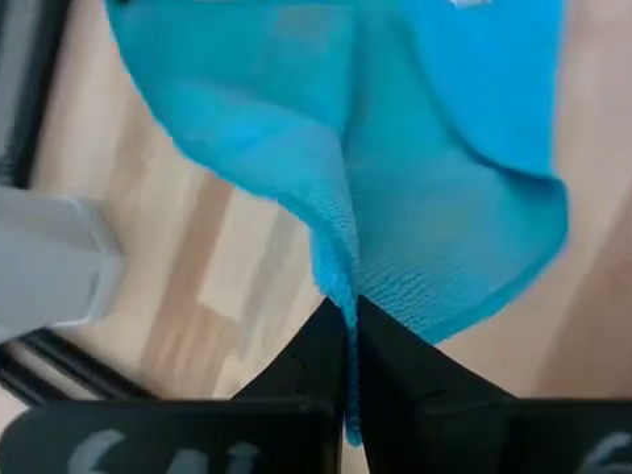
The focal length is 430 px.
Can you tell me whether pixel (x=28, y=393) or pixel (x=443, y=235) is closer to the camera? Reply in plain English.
I'd say pixel (x=443, y=235).
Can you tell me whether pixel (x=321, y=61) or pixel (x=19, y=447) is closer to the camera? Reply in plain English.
I'd say pixel (x=19, y=447).
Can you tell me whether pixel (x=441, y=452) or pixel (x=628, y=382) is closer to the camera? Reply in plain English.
I'd say pixel (x=441, y=452).
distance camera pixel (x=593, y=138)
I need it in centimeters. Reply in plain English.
Pixel (x=593, y=138) sits about 27.6 cm away.
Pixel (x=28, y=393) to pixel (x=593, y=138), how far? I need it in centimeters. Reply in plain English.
Best guess: 54.1 cm.
